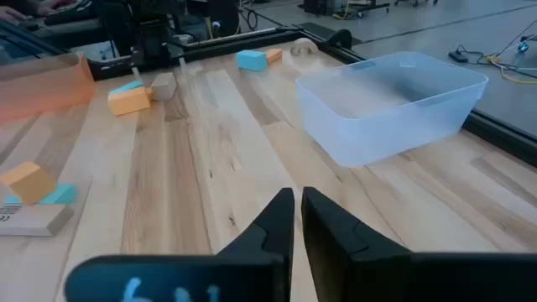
**Question:** If this photo were printed on thin paper and viewed from the back against a light, which side would the plain tan wooden block at pixel (39, 219) be on, left or right?
**Answer:** right

**Question:** If this photo were rotated a quarter turn anticlockwise, which part would the orange block at pixel (30, 184) end up in, bottom or top?
**Answer:** bottom

**Question:** Looking at this photo directly, which side of the picture is the orange block at pixel (30, 184) on, right or left?
**Answer:** left

